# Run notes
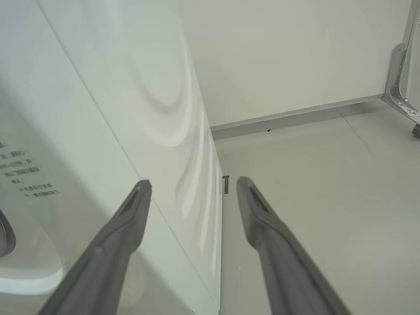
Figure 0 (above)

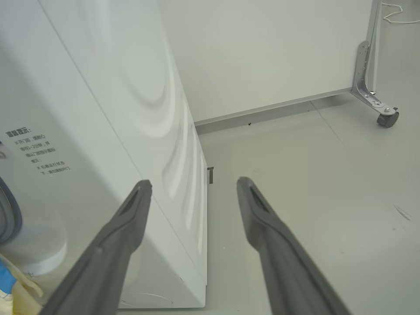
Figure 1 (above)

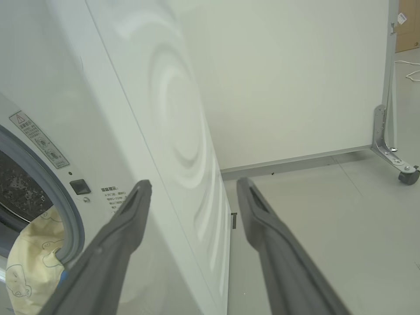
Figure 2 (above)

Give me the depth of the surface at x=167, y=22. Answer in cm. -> 42.9
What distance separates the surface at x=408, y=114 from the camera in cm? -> 112.9
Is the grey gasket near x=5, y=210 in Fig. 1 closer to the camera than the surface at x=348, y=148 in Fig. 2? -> yes
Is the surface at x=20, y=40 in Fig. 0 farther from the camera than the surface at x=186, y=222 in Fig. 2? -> no
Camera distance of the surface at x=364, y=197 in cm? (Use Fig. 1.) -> 56.9
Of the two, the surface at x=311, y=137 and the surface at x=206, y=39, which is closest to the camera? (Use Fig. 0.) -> surface at x=206, y=39
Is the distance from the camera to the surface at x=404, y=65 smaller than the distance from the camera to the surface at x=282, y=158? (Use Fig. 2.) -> no
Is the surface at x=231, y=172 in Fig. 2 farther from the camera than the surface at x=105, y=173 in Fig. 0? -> yes
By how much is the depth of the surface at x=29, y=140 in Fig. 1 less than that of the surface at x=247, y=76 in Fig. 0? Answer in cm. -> 54.4
